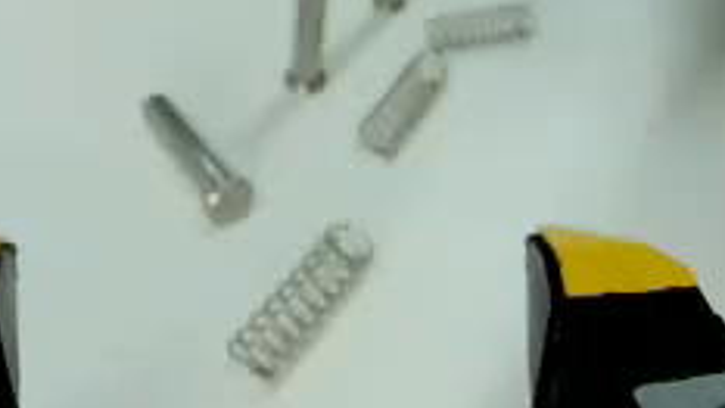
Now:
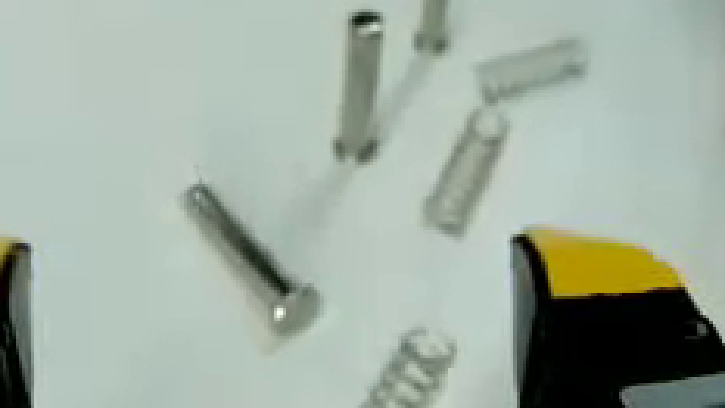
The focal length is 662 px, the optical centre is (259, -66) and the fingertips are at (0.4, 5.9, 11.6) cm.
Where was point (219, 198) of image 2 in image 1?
[174, 107]
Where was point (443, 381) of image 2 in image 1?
[362, 277]
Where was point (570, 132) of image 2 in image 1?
[514, 86]
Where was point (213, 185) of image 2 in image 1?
[170, 96]
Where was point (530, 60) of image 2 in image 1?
[478, 18]
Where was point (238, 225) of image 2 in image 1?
[189, 129]
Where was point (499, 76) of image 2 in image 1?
[446, 28]
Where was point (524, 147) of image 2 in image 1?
[466, 94]
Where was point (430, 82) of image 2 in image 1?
[384, 32]
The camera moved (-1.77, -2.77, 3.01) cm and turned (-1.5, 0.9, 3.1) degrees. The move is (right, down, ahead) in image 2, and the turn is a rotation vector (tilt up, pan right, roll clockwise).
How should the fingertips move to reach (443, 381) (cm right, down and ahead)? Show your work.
In image 1: (362, 277)
Lens distortion: too large to triangulate
Depth by eye: about 14.5 cm
Right of the camera: about 5.0 cm
Down from the camera: about 12.1 cm
Offset = (right, down, depth) - fingertips = (5.0, 12.1, 14.5) - (0.4, 5.9, 11.6) = (4.6, 6.2, 2.9) cm
Between the fingers? no
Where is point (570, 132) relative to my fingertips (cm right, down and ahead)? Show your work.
In image 1: (514, 86)
Lens distortion: too large to triangulate
Depth by eye: about 22.9 cm
Right of the camera: about 12.1 cm
Down from the camera: about 7.7 cm
Offset = (right, down, depth) - fingertips = (12.1, 7.7, 22.9) - (0.4, 5.9, 11.6) = (11.7, 1.8, 11.3) cm
Between the fingers? no
